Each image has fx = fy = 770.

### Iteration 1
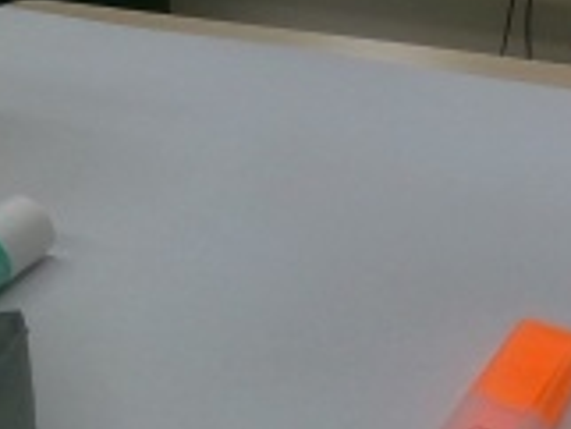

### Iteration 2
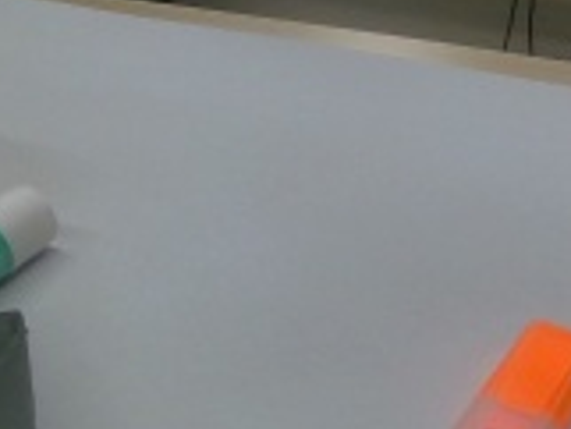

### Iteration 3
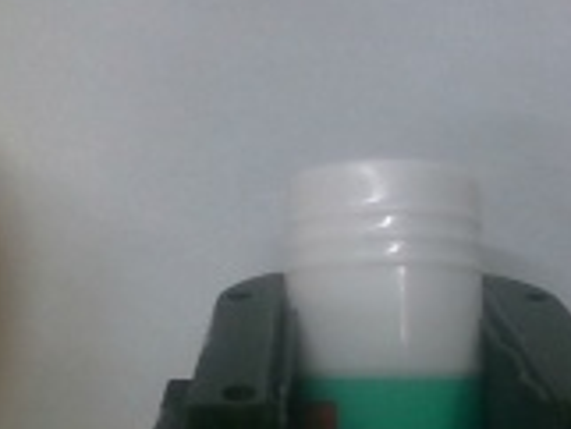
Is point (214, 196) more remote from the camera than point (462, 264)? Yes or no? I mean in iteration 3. Yes
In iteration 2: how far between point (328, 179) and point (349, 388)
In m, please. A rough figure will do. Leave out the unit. 0.14
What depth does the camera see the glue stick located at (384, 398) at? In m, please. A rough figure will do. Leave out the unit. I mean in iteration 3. 0.07
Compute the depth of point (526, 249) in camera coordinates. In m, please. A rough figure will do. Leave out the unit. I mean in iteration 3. 0.12
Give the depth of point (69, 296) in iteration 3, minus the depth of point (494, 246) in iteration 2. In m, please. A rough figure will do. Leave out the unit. -0.16
